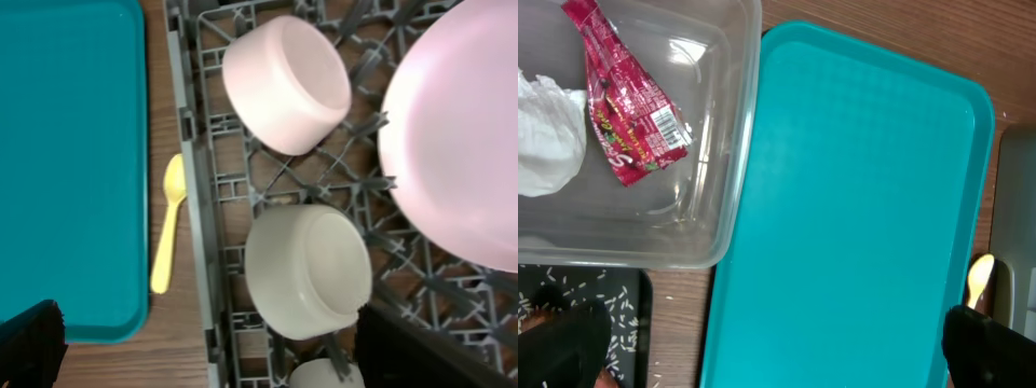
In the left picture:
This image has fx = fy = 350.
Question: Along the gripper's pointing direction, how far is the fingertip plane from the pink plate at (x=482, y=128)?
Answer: roughly 0.179 m

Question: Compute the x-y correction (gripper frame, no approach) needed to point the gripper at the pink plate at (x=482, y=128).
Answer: 0.198 m right; 0.008 m up

